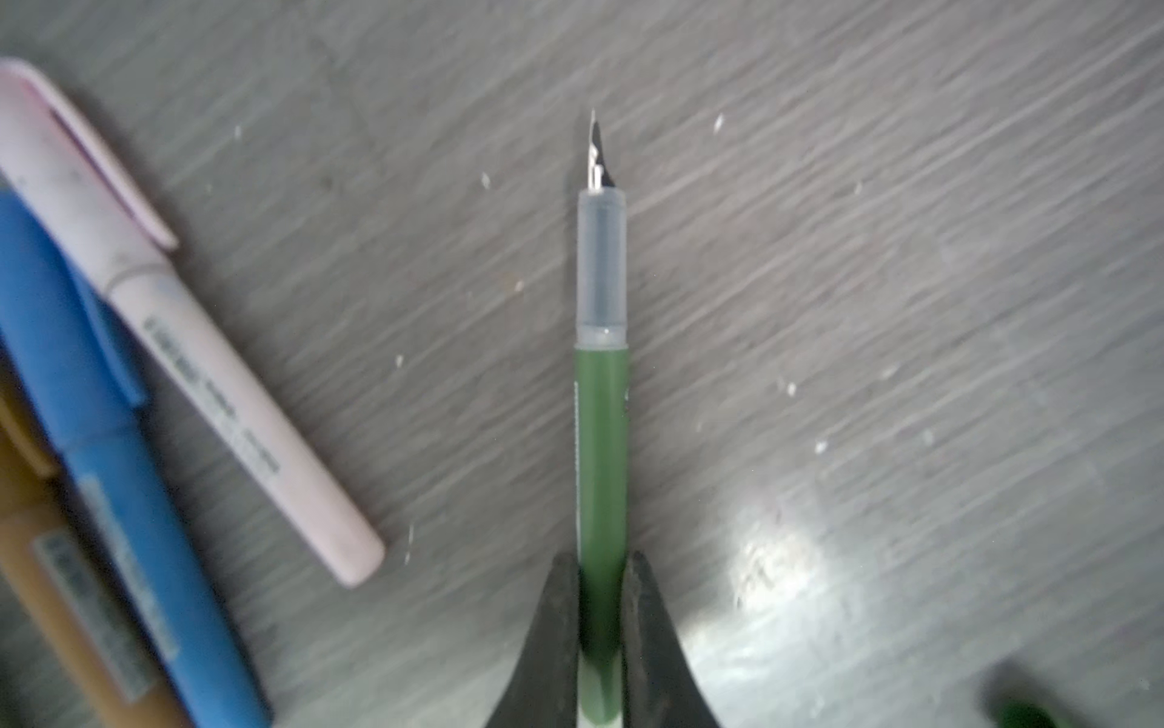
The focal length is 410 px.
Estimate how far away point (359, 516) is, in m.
0.09
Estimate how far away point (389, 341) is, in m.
0.09
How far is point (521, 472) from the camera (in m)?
0.09
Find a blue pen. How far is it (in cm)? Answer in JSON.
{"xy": [111, 471], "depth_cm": 8.8}
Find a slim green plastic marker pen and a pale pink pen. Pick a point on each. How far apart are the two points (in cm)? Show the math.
Slim green plastic marker pen: at (600, 350), depth ~ 8.0 cm
Pale pink pen: at (131, 233), depth ~ 8.6 cm
Offset in the image plane ~ 10.2 cm
Depth offset = 8.6 - 8.0 = 0.6 cm
Distance = sqrt(offset in the image plane**2 + depth offset**2) = sqrt(10.2**2 + 0.6**2) = 10.2 cm
